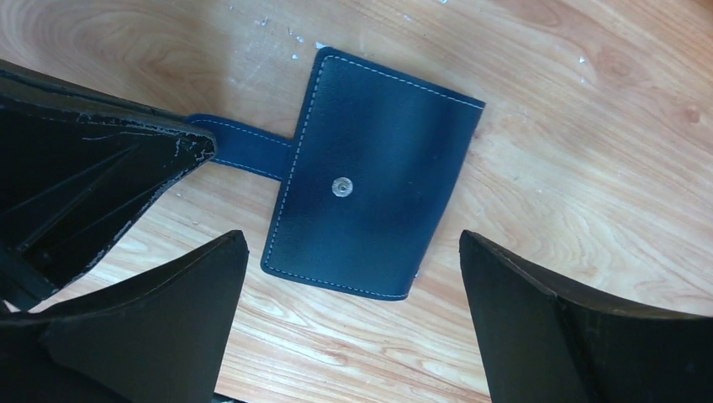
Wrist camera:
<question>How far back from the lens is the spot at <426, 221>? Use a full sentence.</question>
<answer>In this image, the depth of the spot at <426, 221> is roughly 17.6 centimeters.</answer>
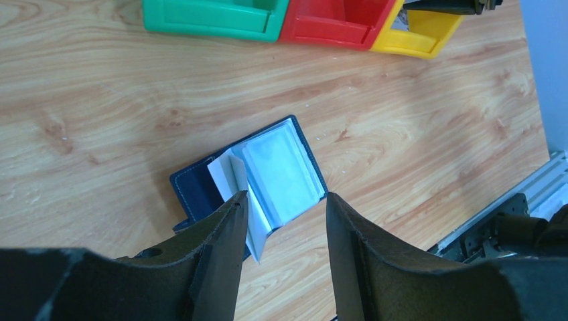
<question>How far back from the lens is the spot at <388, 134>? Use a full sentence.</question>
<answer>In this image, the depth of the spot at <388, 134> is roughly 39.4 centimeters.</answer>
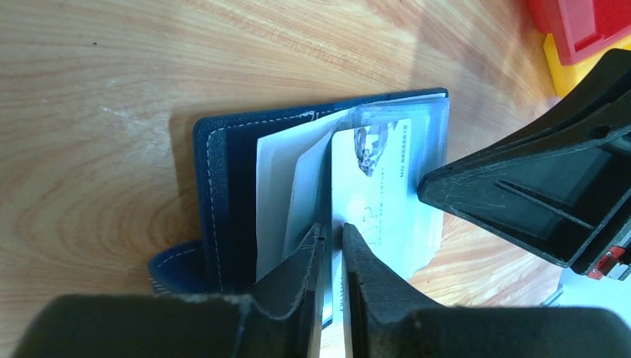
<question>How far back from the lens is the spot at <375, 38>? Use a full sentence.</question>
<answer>In this image, the depth of the spot at <375, 38> is roughly 16.1 centimeters.</answer>
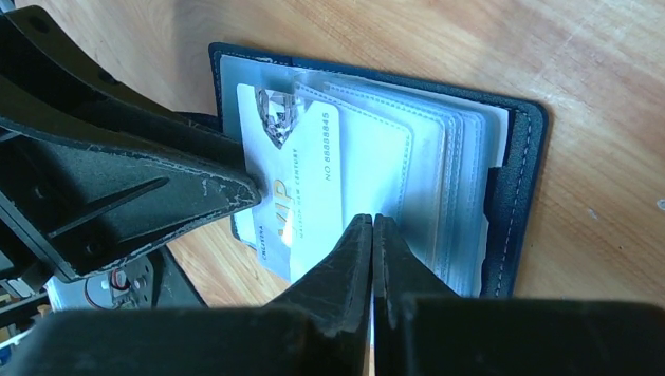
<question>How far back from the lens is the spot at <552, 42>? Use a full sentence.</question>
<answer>In this image, the depth of the spot at <552, 42> is roughly 10.5 centimeters.</answer>
